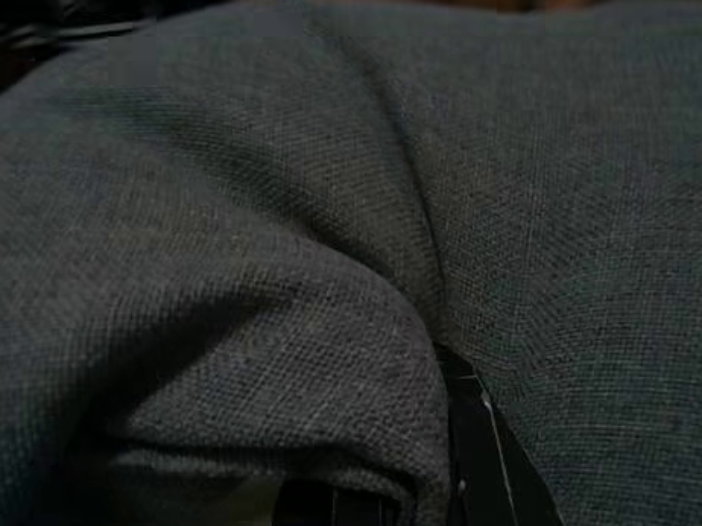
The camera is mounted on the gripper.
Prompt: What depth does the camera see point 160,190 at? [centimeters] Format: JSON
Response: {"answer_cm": 8.0}

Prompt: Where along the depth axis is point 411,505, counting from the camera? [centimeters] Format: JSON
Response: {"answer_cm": 6.6}

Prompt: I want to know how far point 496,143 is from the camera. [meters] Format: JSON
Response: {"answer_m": 0.114}

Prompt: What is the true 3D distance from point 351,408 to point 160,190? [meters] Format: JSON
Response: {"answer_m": 0.038}

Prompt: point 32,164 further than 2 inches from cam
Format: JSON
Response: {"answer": true}

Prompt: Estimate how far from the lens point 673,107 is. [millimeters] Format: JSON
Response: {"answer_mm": 113}

